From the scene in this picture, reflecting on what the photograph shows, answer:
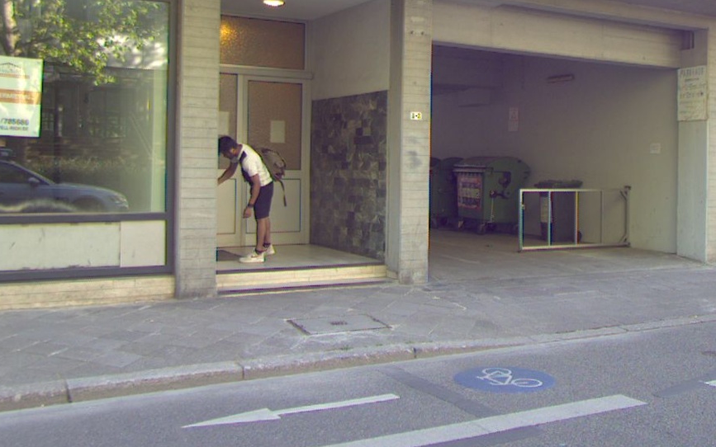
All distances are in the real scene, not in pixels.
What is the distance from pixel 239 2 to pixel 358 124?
2302 mm

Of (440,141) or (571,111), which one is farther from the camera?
(440,141)

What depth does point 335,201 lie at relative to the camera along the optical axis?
10.8 m

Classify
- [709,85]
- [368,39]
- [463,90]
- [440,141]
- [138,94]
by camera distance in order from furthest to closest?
[440,141]
[463,90]
[709,85]
[368,39]
[138,94]

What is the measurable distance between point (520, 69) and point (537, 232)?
3270 millimetres

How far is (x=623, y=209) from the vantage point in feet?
44.1

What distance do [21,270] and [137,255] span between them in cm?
105

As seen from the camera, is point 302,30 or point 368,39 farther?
point 302,30

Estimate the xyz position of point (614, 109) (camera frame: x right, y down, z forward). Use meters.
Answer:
(4.38, -1.86, 13.55)

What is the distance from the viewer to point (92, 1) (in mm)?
8436

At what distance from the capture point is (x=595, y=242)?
13.1 metres

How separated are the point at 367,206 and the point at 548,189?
5227mm

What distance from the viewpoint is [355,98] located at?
10219 mm

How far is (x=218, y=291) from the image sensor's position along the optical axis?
8385 mm

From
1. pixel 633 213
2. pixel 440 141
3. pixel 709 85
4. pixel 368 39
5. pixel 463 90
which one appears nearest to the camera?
pixel 368 39

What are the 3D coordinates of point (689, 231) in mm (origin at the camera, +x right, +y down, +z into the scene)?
(5020, 112, 12107)

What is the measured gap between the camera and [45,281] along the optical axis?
7.82 meters

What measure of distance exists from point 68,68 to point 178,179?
299 inches

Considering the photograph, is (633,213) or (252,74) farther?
(633,213)

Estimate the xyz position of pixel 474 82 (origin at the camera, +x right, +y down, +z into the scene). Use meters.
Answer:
(2.42, -2.81, 16.61)

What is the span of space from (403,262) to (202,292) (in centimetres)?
236

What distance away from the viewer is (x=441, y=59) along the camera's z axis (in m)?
15.6

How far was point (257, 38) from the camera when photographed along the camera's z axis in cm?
1112
